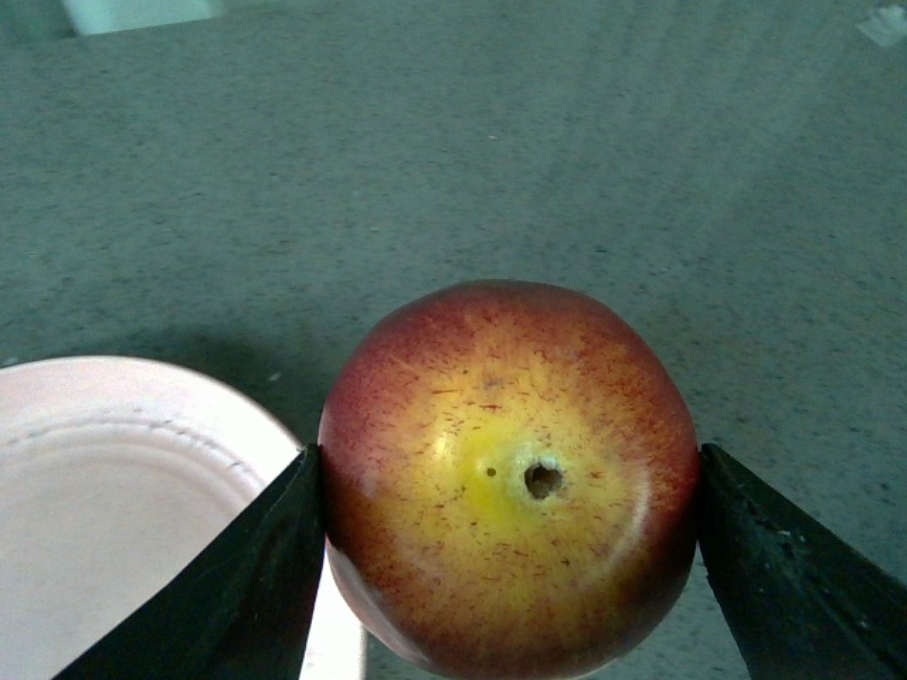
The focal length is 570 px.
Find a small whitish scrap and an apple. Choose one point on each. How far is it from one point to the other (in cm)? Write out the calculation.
Small whitish scrap: pixel (886, 24), depth ≈ 48.9 cm
Apple: pixel (508, 438), depth ≈ 8.5 cm
Offset in the image plane ≈ 47.2 cm
Depth offset = 48.9 - 8.5 = 40.4 cm
Total distance = sqrt(offset in the image plane^2 + depth offset^2) = sqrt(47.2^2 + 40.4^2) = 62.1 cm
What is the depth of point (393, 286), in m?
0.299
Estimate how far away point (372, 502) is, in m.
0.087
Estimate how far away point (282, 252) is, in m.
0.301
